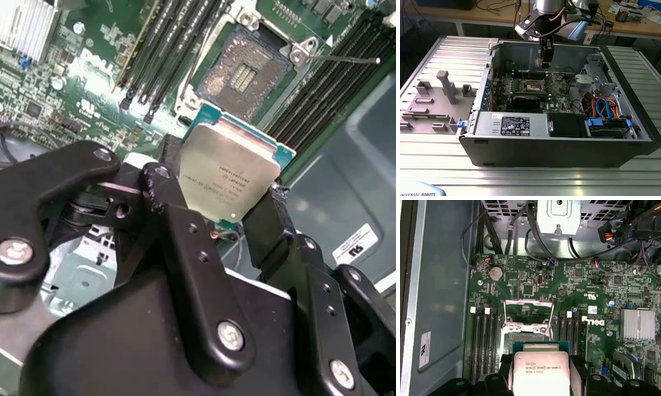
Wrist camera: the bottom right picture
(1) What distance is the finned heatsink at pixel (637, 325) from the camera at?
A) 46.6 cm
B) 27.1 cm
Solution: B
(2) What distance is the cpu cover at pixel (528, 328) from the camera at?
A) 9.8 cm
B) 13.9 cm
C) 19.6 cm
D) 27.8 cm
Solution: D
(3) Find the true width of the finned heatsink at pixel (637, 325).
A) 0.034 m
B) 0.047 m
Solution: B
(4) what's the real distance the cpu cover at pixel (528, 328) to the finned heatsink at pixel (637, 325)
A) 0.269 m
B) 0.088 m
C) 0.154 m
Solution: C
